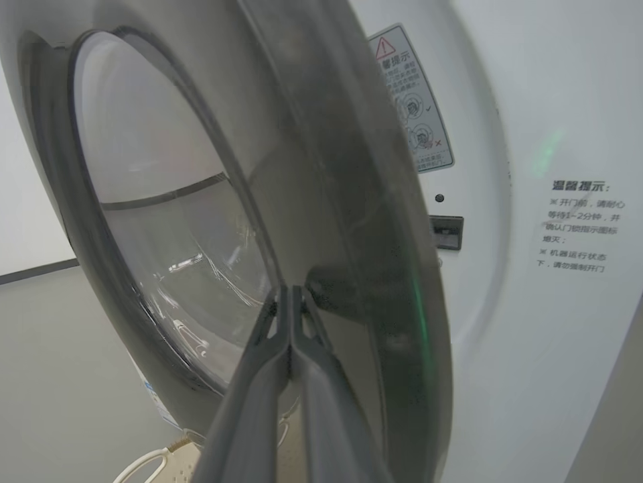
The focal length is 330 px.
depth of pixel 537,51
133 mm
Which is nearer to us in this shot, pixel 623,18 or pixel 551,451?
Pixel 623,18
distance from camera to pixel 624,33?
121 mm
I'm checking: pixel 508,55 further than 81 mm from the camera?
Yes
Need depth of pixel 600,208 from the camera.
145 mm
Can you tell if pixel 536,143 is more than 70 mm away from the camera?
Yes
